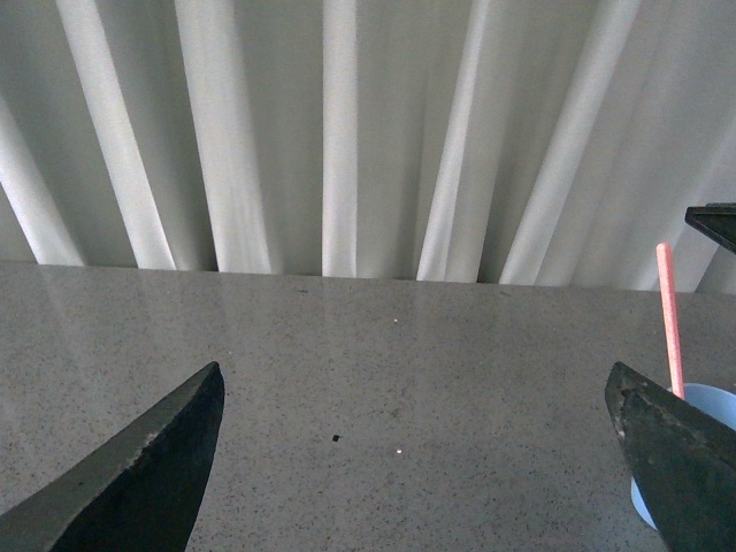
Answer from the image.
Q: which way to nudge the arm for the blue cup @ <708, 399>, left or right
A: Right
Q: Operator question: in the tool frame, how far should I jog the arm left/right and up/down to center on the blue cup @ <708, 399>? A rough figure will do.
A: Right 24 cm; down 17 cm
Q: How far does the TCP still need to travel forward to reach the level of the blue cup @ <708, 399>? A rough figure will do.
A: 17 cm
